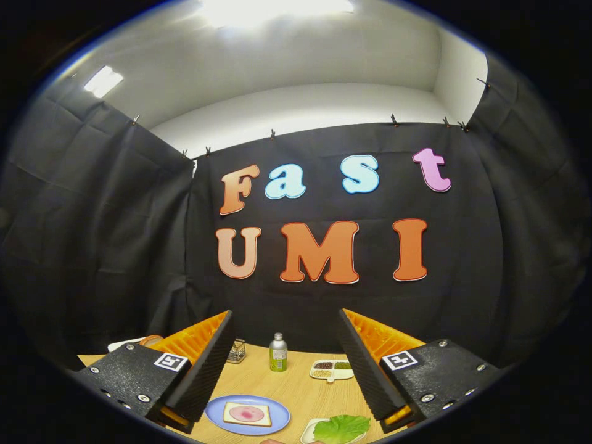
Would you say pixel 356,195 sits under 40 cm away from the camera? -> no
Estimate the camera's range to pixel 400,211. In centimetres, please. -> 84.5 cm
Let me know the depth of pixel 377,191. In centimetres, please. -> 90.9 cm
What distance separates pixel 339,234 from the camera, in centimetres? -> 89.9 cm
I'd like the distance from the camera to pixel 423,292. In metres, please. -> 0.706 m
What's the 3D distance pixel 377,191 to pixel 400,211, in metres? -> 0.159 m
